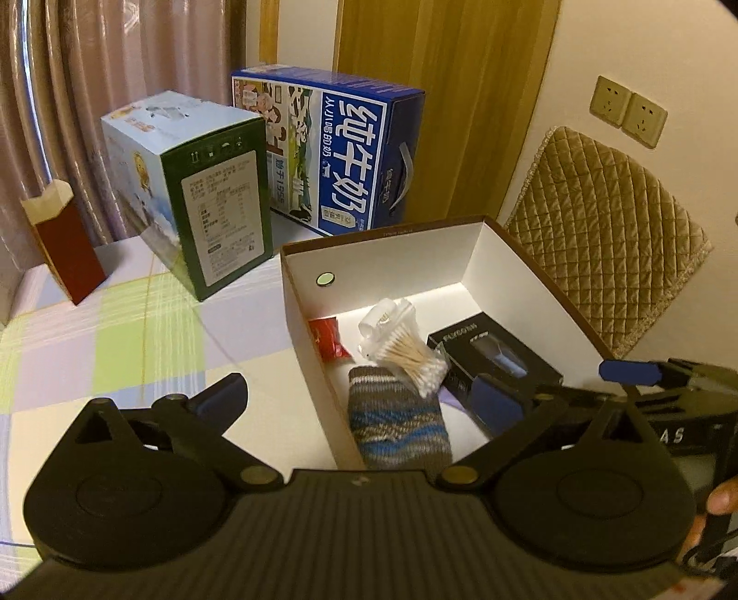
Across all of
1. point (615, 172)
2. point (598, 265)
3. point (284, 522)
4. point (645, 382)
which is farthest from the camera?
point (598, 265)

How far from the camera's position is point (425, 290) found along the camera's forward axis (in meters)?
0.44

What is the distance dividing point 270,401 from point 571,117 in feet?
2.56

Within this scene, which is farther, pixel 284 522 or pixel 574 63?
pixel 574 63

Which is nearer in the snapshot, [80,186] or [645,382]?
[645,382]

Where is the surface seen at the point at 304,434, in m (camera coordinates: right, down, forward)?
(-0.054, 0.134, 0.306)

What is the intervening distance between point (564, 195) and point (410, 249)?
466mm

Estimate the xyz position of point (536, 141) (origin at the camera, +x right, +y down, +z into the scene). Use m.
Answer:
(0.420, -0.364, 0.687)

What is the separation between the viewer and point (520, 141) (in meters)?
0.71

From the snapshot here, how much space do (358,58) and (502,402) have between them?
510 mm

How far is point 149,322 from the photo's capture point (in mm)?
367

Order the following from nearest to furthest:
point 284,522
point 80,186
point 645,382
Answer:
point 284,522 → point 645,382 → point 80,186

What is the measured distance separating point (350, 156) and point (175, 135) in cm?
20.6

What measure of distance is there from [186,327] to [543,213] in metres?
0.71

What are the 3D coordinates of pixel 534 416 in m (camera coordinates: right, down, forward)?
(0.046, 0.033, 0.079)

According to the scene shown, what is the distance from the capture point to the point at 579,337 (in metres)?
0.29

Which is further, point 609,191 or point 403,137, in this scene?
point 609,191

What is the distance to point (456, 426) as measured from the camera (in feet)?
1.05

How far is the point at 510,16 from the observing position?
452mm

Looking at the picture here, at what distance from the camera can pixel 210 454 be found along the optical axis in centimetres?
6.5

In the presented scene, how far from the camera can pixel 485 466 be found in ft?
0.20

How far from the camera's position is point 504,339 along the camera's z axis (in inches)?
13.02

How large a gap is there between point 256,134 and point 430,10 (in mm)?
368
